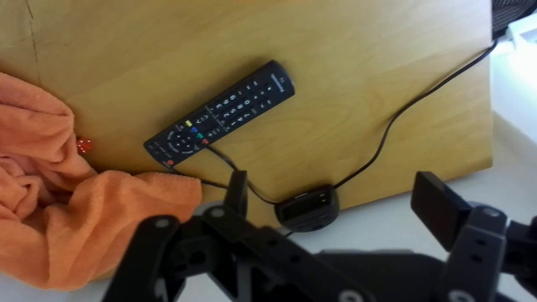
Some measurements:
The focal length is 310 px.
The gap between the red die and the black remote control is 0.09 m.
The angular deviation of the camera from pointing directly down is 36°.
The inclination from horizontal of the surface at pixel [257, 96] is 1°.
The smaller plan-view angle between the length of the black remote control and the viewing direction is 57°.
